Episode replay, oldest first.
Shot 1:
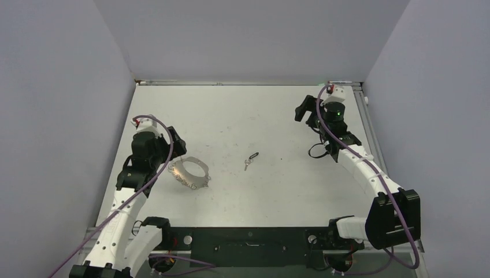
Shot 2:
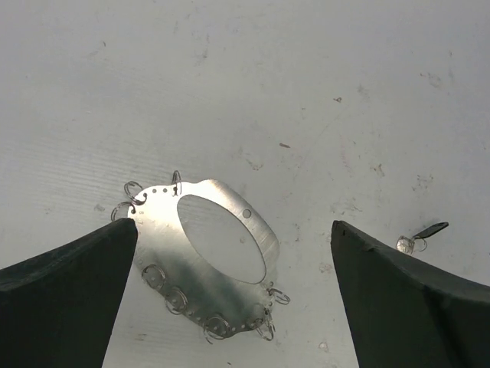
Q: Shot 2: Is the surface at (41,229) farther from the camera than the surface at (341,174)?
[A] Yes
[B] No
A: [B]
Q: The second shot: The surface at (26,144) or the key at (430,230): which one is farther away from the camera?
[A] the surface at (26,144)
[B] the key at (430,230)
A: [B]
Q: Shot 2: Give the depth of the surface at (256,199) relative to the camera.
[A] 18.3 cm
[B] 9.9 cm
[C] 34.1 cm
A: [C]
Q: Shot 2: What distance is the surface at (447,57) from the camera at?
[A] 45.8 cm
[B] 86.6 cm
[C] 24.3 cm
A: [A]
